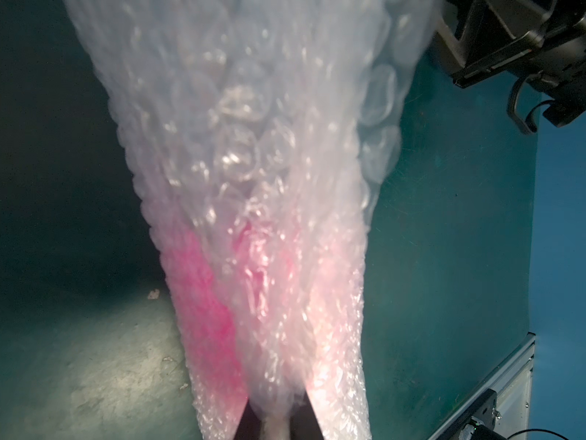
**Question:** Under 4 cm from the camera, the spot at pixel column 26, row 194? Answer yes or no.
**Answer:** no

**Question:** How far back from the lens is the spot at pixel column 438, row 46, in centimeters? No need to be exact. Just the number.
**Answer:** 23

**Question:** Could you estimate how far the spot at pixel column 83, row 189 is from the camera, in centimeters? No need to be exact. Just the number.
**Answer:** 11

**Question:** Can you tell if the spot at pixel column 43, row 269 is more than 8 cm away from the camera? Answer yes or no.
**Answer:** yes

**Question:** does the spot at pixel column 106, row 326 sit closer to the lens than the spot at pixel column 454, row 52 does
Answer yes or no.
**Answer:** yes

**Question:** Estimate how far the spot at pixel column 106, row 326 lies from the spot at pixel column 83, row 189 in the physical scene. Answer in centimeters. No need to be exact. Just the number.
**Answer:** 7

